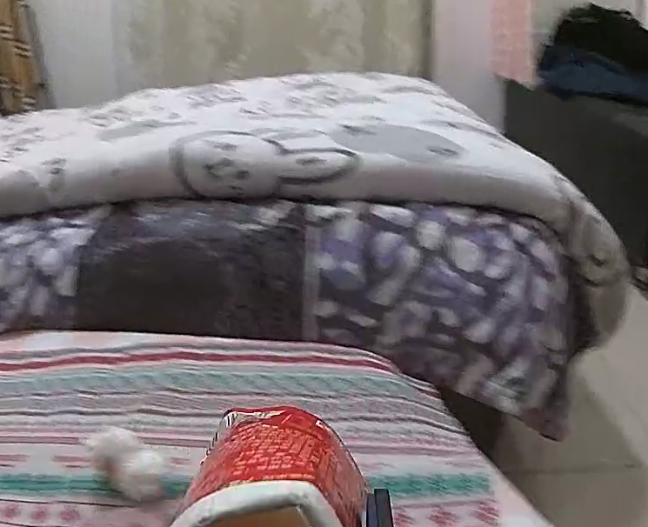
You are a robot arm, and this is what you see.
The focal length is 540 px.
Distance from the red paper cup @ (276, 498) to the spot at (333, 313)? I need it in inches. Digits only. 18.2
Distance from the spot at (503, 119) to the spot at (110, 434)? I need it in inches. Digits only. 96.2
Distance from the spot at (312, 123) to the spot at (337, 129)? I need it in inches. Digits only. 2.0
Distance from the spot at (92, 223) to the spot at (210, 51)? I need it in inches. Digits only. 82.4
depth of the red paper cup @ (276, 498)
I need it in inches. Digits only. 3.0
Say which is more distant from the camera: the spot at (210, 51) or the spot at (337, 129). spot at (210, 51)
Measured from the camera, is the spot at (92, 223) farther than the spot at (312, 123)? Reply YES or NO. NO
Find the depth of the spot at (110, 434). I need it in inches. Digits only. 13.0
